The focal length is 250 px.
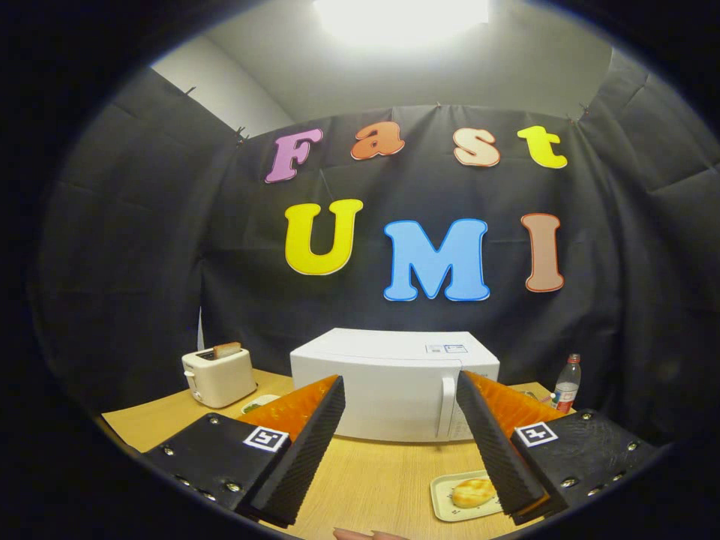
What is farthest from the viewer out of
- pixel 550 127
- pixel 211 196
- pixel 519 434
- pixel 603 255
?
pixel 211 196

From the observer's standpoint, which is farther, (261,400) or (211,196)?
(211,196)

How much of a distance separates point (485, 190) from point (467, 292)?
0.405m

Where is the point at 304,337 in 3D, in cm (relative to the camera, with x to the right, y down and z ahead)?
(-19.9, 26.5, 81.9)

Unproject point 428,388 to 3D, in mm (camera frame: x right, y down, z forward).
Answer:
(111, 233, 364)

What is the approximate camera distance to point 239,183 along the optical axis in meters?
1.013

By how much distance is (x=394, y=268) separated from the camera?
0.762m

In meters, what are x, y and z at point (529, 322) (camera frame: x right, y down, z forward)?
(0.510, 0.181, 0.600)

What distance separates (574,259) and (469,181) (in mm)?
472

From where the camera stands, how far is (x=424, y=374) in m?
0.367

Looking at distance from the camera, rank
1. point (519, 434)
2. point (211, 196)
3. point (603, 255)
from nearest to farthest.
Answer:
1. point (519, 434)
2. point (603, 255)
3. point (211, 196)

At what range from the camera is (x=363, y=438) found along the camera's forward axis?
1.285ft

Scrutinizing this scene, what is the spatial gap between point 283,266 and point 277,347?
0.344 meters

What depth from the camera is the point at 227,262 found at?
94.7 cm

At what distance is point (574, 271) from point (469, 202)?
0.444m

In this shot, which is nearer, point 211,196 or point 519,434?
point 519,434

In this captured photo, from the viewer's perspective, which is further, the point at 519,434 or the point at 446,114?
the point at 446,114

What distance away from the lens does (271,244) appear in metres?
0.901

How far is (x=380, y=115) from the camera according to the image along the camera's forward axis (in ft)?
2.915

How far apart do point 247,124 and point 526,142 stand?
1.884m

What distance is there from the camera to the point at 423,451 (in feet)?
1.136

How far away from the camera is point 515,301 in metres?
0.627

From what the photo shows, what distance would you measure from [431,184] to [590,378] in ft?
3.091
